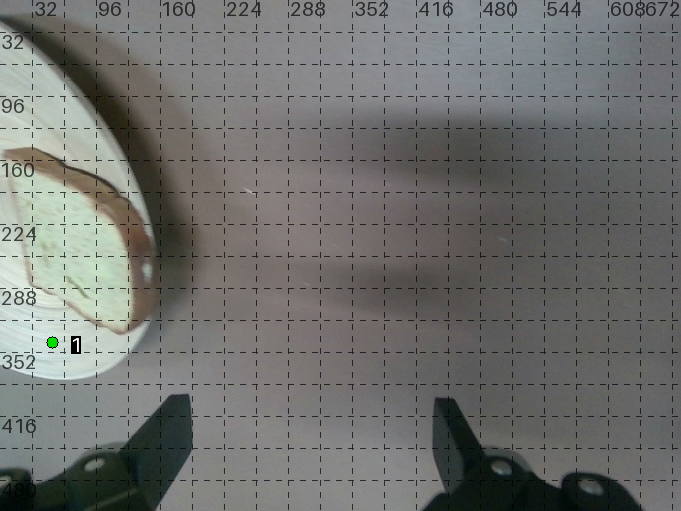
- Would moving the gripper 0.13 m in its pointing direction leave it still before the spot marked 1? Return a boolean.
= True
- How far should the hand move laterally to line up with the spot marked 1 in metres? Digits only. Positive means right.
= -0.249
